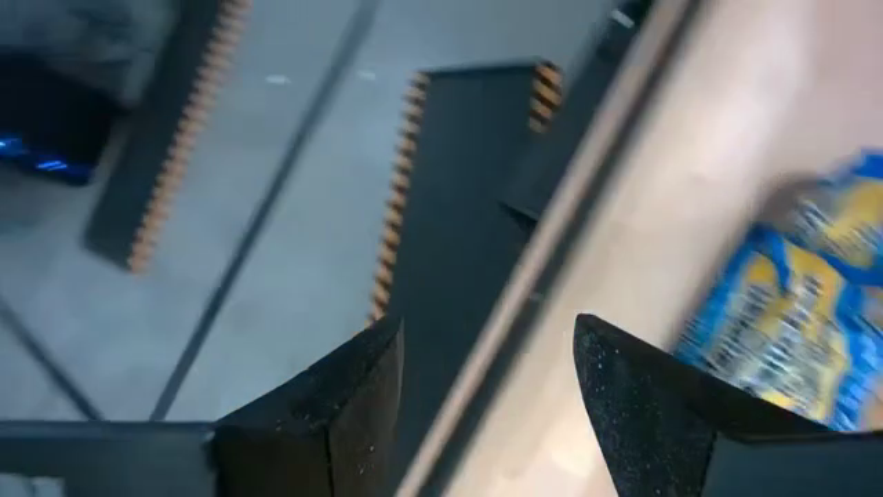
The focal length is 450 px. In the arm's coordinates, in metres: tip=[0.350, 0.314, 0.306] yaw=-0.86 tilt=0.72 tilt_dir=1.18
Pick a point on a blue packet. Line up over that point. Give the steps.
Blue packet: pixel (800, 303)
Where the gripper would land: (590, 367)
Gap right in the image ≈ 0.127 m
Gap up in the image ≈ 0.031 m
Image right, in the arm's axes = (cos(yaw), sin(yaw)) = (cos(-0.86), sin(-0.86)) = (0.652, -0.758)
Image up, in the arm's axes = (-sin(yaw), cos(yaw)) = (0.758, 0.652)
Move = gap right × image right + gap up × image up = 0.127 × (0.652, -0.758) + 0.031 × (0.758, 0.652) = (0.106, -0.076) m
Target = tip + move = (0.350, 0.314) + (0.106, -0.076) = (0.456, 0.238) m
Distance to move = √(0.106² + (-0.076)²) = 0.130 m
Already lined up (within 0.02 m)? 0.130 ≥ 0.02, so no
